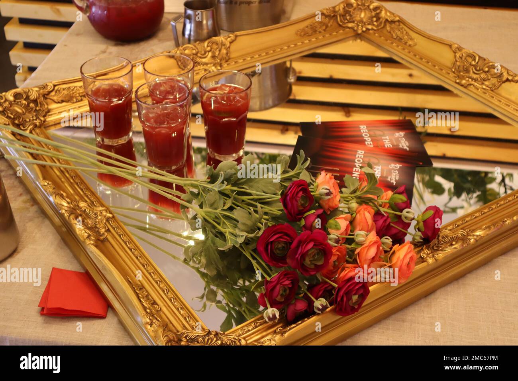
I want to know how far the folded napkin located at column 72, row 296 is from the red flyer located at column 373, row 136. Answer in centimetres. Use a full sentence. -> As the crow flies, the folded napkin located at column 72, row 296 to the red flyer located at column 373, row 136 is 51.3 cm.
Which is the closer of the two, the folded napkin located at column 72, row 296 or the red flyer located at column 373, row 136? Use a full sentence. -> Out of the folded napkin located at column 72, row 296 and the red flyer located at column 373, row 136, closest to the camera is the folded napkin.
